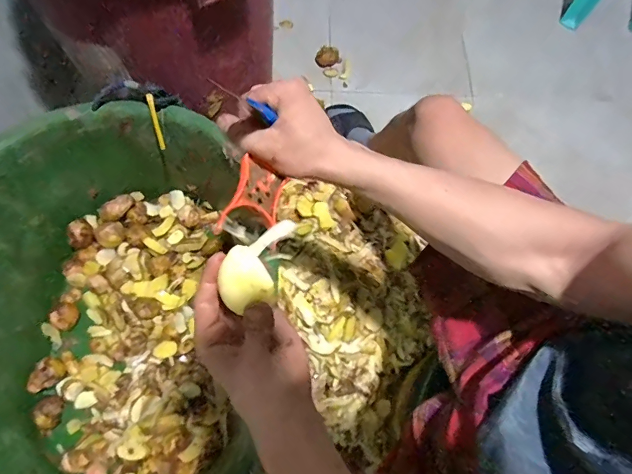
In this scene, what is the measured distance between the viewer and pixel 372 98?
111.2 centimetres

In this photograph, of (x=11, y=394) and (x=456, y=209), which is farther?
(x=11, y=394)

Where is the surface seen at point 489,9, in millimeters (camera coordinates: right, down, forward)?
(563, -736, 1284)

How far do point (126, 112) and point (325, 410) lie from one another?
66.0cm

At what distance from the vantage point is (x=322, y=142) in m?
0.350

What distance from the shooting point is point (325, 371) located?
0.719 m

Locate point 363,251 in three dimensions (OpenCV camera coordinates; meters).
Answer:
(0.094, 0.029, 0.792)

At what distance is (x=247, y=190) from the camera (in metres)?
0.361

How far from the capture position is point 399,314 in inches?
30.63

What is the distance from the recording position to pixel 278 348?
0.324 meters

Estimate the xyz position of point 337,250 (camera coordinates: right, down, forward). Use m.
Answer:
(0.039, 0.025, 0.732)

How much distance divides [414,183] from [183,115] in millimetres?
511

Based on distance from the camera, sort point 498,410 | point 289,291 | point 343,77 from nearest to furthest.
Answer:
1. point 498,410
2. point 289,291
3. point 343,77

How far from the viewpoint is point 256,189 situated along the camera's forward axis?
1.199ft

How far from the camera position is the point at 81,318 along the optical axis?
2.793 ft

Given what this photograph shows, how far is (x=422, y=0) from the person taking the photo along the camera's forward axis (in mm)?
1276

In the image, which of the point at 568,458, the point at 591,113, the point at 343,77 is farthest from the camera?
the point at 591,113

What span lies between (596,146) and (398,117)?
0.902m

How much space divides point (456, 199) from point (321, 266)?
37.0 centimetres

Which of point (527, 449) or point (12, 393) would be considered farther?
point (12, 393)

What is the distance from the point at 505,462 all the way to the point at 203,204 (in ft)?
2.484

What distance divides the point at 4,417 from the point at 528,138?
1.482m

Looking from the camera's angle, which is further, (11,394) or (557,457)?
(11,394)
